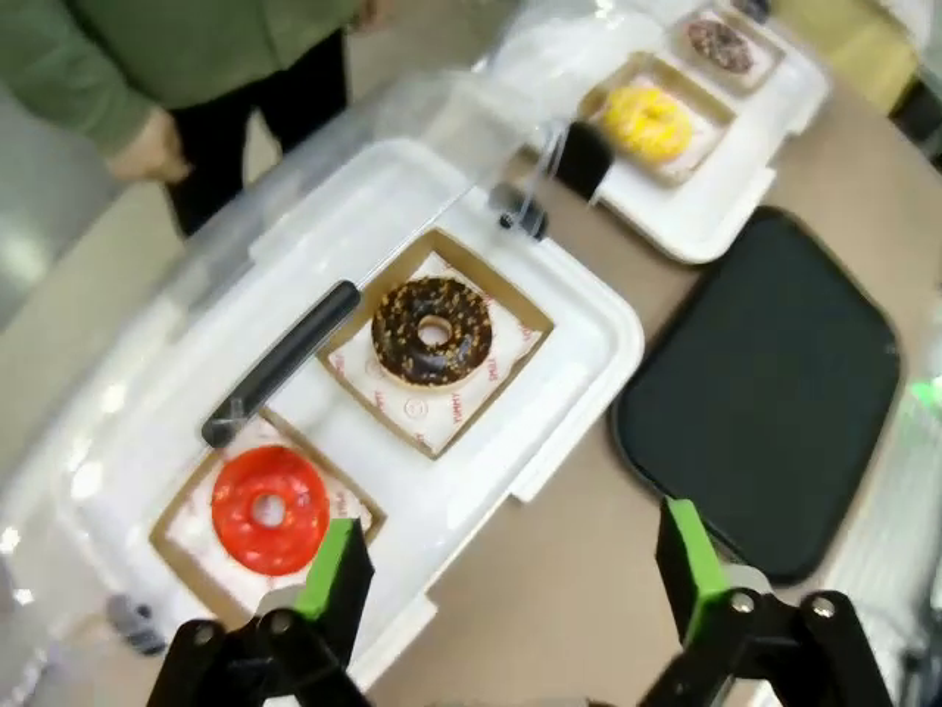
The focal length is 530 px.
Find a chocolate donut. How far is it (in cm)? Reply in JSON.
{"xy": [443, 302], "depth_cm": 40.7}
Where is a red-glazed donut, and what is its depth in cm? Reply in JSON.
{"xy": [267, 475], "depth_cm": 35.7}
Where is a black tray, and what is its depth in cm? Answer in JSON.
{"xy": [754, 411], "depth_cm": 43.7}
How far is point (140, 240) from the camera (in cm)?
130.5
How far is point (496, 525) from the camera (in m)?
0.397
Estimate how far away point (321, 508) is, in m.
0.356
